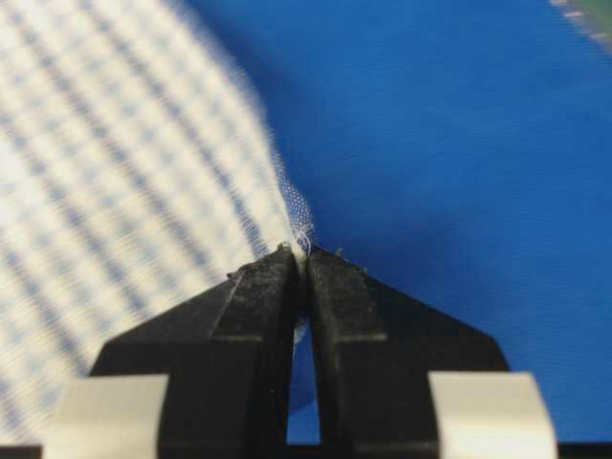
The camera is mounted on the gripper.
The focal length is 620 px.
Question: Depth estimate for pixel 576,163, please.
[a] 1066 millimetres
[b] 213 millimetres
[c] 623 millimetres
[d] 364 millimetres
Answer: b

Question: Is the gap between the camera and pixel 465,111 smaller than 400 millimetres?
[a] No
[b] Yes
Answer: b

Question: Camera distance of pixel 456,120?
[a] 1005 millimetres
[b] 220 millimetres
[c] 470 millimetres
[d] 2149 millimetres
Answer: b

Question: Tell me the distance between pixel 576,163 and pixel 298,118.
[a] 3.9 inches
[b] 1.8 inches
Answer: a

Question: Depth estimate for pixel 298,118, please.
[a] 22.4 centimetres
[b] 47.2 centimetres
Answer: a

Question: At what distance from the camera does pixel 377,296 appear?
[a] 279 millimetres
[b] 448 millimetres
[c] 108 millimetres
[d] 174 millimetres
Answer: c

